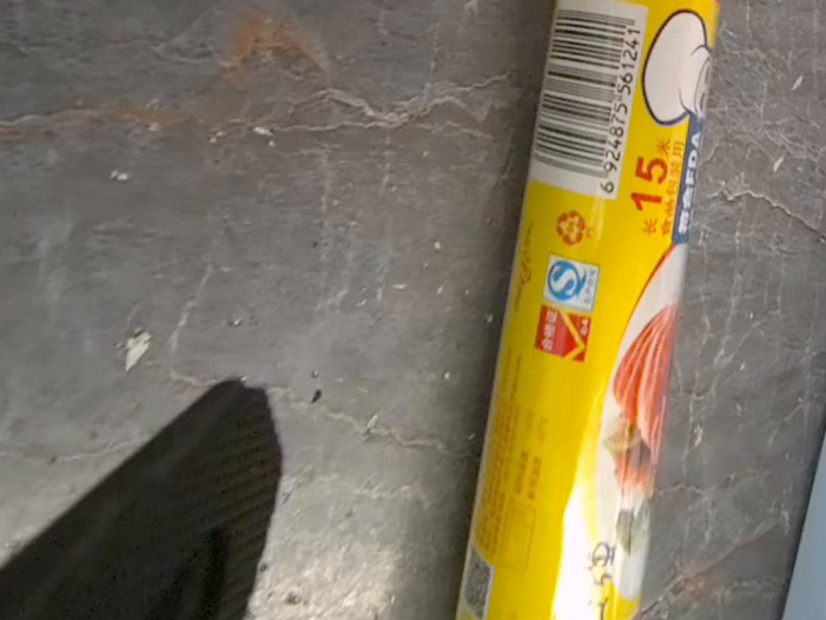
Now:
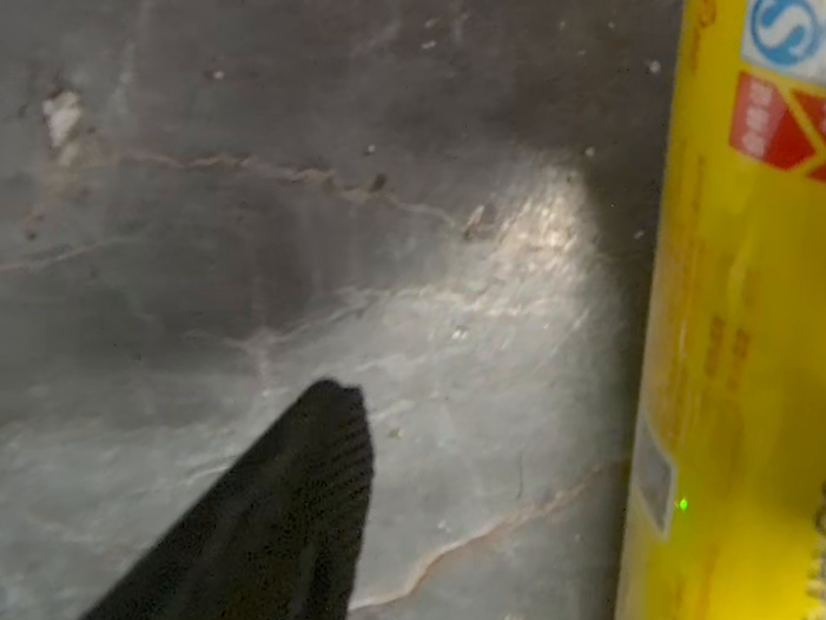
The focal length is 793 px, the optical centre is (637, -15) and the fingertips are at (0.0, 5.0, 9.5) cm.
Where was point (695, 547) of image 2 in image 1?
[503, 619]
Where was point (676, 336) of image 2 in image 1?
[498, 474]
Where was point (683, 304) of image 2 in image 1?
[504, 451]
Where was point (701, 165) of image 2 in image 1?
[519, 361]
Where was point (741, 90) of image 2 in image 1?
[542, 315]
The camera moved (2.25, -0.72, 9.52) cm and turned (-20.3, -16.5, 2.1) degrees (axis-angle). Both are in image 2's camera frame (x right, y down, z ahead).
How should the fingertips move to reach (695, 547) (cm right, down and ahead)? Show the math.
In image 1: (503, 619)
Lens distortion: small
Corrected for the turn = (503, 619) rotated by (20.3, 16.5, -2.1) degrees = (753, 246)
Parallax in y = 246 - 547 = -301 px
Pixels from centre = 246 - (-15) = 261 px
Depth = (focal length * move down - pixels from centre * move ahead) / parallax = (793 * (-0.72) - 261 * 9.52) / (-301) = (-570.96 - 2484.72) / (-301) = -3055.68 / (-301) = 10.2 cm
Right of the camera ≈ 0.7 cm
Down from the camera ≈ 6.8 cm
From the fingertips = (right, down, depth) - fingertips = (0.7, 6.8, 10.2) - (0.0, 5.0, 9.5) = (0.7, 1.8, 0.7) cm
If I closed now, would that point be between the fingertips? maybe
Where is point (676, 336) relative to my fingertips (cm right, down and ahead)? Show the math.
In image 1: (498, 474)
Lens distortion: small, but non-square pixels can throw off triangulation
Estimated depth ≈ 9.7 cm
Right of the camera ≈ 0.5 cm
Down from the camera ≈ 4.0 cm
From the fingertips = (right, down, depth) - fingertips = (0.5, 4.0, 9.7) - (0.0, 5.0, 9.5) = (0.5, -1.0, 0.2) cm
If I closed now, would that point be between the fingertips? maybe
